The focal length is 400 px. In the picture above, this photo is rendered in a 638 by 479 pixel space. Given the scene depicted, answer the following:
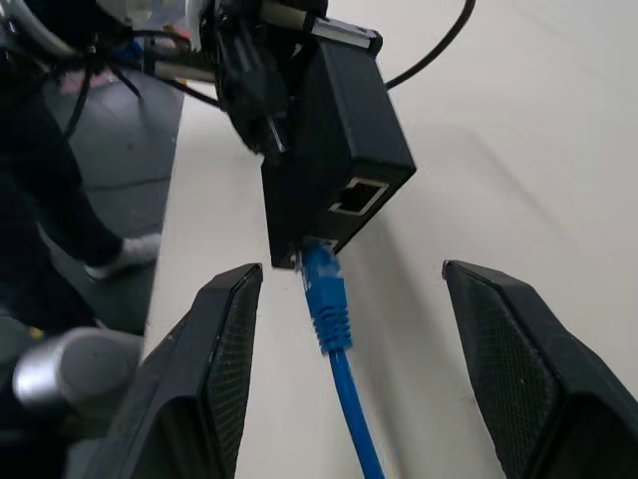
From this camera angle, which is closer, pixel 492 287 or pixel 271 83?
pixel 492 287

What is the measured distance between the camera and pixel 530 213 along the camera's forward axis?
9.32 inches

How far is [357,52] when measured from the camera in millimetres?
127

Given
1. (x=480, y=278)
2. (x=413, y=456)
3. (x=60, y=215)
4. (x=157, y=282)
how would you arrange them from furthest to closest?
(x=60, y=215) > (x=157, y=282) > (x=413, y=456) > (x=480, y=278)

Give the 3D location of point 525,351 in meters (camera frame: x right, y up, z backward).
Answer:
(0.035, -0.019, -0.065)

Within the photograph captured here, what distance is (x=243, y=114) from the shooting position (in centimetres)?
13.8

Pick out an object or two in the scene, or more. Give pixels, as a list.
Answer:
- blue Ethernet cable (334, 330)

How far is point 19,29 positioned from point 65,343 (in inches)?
9.37

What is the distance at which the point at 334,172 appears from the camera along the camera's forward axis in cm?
10.4

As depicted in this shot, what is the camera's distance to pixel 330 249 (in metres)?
0.128

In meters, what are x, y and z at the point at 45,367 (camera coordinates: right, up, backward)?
(-0.218, -0.104, -0.315)

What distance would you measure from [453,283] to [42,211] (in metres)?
1.007

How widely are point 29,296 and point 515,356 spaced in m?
0.969

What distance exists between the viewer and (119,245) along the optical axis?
1.062m

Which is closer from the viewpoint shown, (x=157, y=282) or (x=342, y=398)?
(x=342, y=398)

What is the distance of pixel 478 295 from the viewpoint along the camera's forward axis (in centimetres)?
8.4

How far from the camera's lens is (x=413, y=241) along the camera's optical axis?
0.232 meters

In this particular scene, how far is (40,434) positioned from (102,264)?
0.820 m
